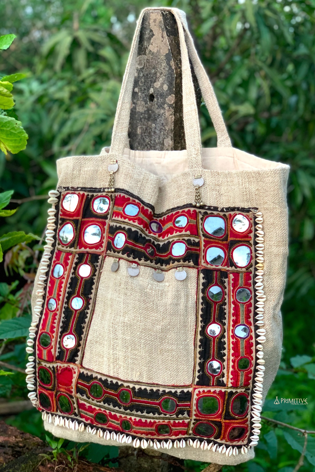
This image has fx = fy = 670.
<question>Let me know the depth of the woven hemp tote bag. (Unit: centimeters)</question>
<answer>101 cm</answer>
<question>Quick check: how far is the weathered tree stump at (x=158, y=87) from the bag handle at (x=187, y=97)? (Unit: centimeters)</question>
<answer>9 cm</answer>
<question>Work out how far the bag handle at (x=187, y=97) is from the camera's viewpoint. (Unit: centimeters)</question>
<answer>107 cm</answer>
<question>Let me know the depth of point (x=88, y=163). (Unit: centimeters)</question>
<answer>104 cm</answer>
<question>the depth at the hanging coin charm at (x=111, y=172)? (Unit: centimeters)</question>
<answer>103 cm</answer>
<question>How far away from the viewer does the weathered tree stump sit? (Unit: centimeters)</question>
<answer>114 cm</answer>
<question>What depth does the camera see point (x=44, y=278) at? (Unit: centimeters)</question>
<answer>104 cm</answer>
